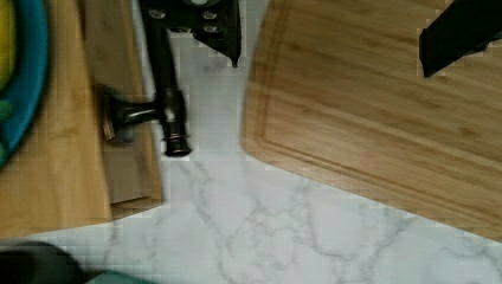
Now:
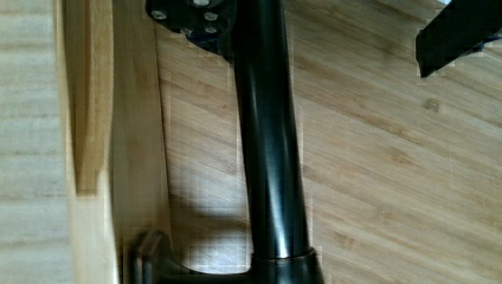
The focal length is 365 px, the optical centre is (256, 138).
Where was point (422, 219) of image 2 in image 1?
[489, 64]
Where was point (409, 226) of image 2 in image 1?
[481, 69]
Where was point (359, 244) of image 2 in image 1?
[451, 80]
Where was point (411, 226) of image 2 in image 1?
[483, 69]
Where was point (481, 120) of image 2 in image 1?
out of view
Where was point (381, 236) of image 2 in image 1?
[465, 75]
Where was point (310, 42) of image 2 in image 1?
out of view
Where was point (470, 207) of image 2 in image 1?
out of view
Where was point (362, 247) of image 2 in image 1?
[454, 82]
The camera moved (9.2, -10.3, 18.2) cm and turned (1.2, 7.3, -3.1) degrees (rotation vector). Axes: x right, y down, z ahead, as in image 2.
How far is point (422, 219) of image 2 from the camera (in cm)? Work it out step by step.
Match in image 1: (489, 64)
Lens distortion: small
Without the rotation = (489, 64) rotated by (-1.2, -7.3, 3.1) degrees = (431, 87)
Parallax in y = 87 - 219 = -132 px
Pixels from centre = 87 - 138 = -51 px
Depth = (focal length * move down - pixels from centre * move ahead) / parallax = (365 * (-10.3) - (-51) * 18.2) / (-132) = (-3759.5 - (-928.2)) / (-132) = -2831.3 / (-132) = 21.4 cm
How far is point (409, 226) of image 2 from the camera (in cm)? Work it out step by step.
Match in image 1: (481, 69)
Lens distortion: small
Without the rotation = (481, 69) rotated by (-1.2, -7.3, 3.1) degrees = (423, 91)
Parallax in y = 91 - 226 = -135 px
Pixels from centre = 91 - 138 = -47 px
Depth = (focal length * move down - pixels from centre * move ahead) / parallax = (365 * (-10.3) - (-47) * 18.2) / (-135) = (-3759.5 - (-855.4)) / (-135) = -2904.1 / (-135) = 21.5 cm
